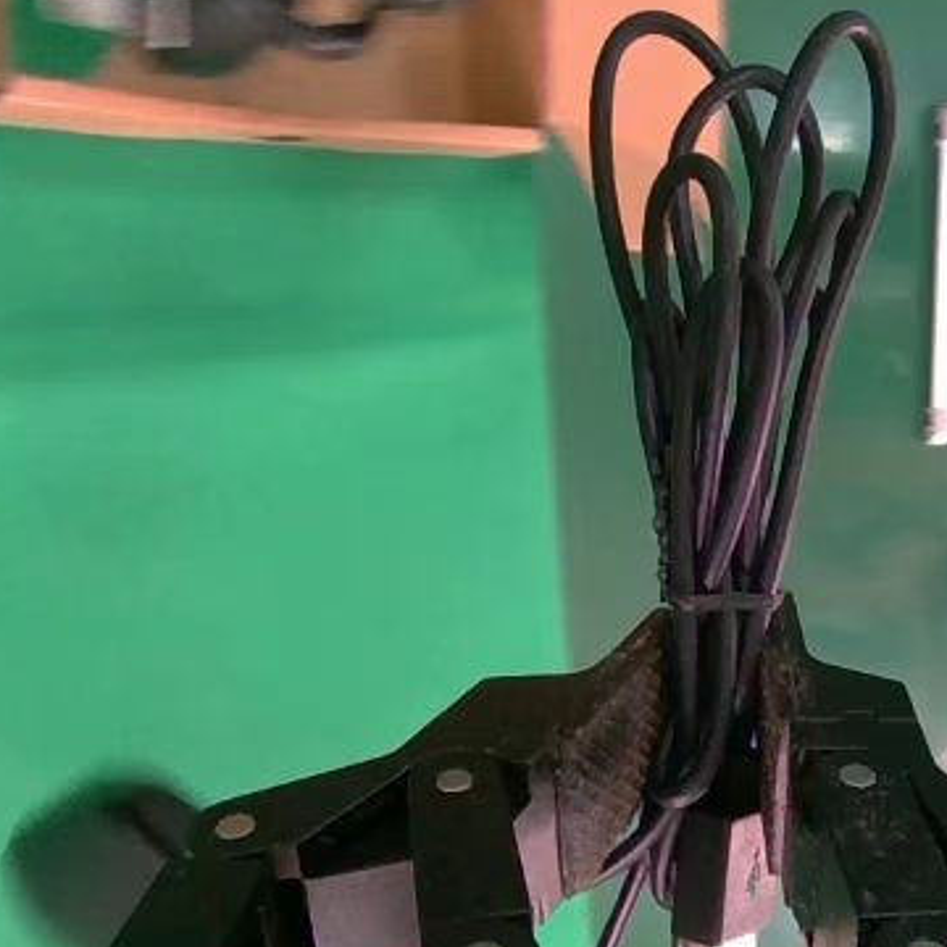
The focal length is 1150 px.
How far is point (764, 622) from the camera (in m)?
0.143
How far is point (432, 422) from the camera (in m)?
0.428
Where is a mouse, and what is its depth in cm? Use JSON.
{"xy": [85, 861], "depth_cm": 38.1}
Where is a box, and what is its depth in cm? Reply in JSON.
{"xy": [309, 109], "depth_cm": 37.5}
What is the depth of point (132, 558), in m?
0.376
